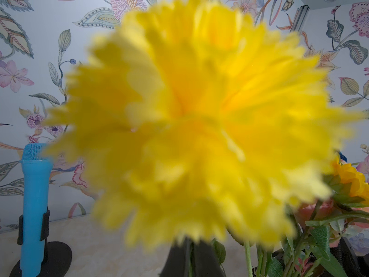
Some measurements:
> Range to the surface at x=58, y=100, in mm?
417
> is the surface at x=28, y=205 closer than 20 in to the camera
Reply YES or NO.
YES
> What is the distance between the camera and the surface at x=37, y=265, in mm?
315
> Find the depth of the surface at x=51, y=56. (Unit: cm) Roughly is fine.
38
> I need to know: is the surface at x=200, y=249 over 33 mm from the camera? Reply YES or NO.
YES
